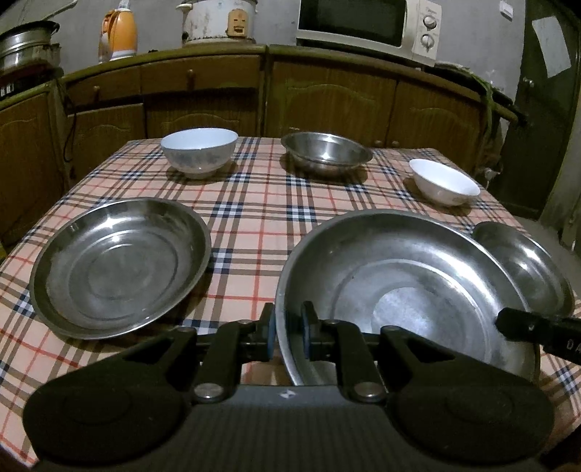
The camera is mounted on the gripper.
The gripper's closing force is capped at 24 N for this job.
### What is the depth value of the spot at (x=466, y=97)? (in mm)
626 millimeters

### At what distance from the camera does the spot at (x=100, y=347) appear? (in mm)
175 millimeters

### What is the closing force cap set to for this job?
The closing force is capped at 24 N.

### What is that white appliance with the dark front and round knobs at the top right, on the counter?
It looks like a microwave oven.

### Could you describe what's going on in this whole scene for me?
Several bowls, some shiny metal and some pale, are spread out on a table with a checked cloth. A black gripper reaches in from the bottom, by the big bowl nearest the camera. Behind the table is a wooden counter with kitchen items and appliances on top.

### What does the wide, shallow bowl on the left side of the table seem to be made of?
Shiny metal, probably stainless steel

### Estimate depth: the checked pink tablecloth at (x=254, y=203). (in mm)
368 millimeters

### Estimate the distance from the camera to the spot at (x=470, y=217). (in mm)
420 millimeters

